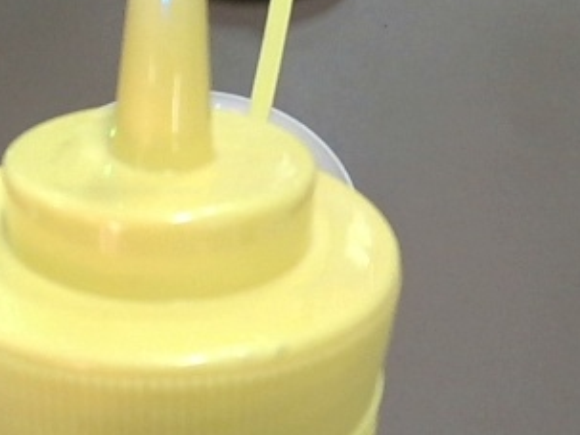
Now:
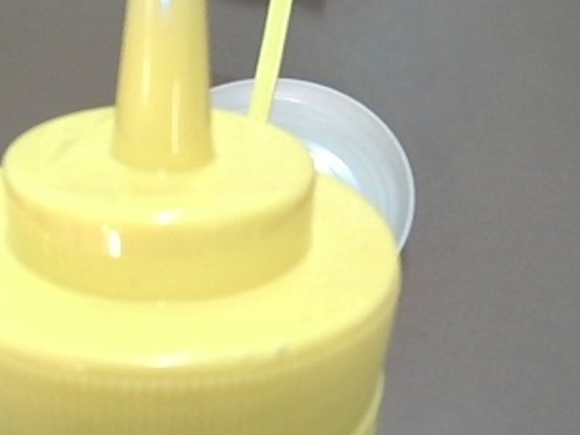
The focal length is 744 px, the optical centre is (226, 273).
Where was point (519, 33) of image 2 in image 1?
[477, 87]
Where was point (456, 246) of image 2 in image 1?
[403, 293]
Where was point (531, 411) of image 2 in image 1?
out of view
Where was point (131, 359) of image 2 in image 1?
moved
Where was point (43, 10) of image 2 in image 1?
out of view
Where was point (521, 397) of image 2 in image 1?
out of view
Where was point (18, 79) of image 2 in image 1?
out of view
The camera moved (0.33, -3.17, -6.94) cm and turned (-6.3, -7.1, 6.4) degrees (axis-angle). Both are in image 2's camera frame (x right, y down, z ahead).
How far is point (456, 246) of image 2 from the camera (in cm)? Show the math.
Match in image 1: (403, 293)
Lens distortion: small
With the camera's turn undone = (403, 293) rotated by (6.3, 7.1, -6.4) degrees = (501, 184)
Shift in y = 184 - 246 = -62 px
Pixels from centre = 184 - 273 = -89 px
Depth = (focal length · move down - pixels from centre · move ahead) / shift = (744 · (-3.17) - (-89) · (-6.94)) / (-62) = (-2358.48 - 617.66) / (-62) = -2976.14 / (-62) = 48.0 cm
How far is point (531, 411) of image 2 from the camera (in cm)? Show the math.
Match in image 1: out of view, so can't triangulate
Depth by eye ≈ 42.9 cm
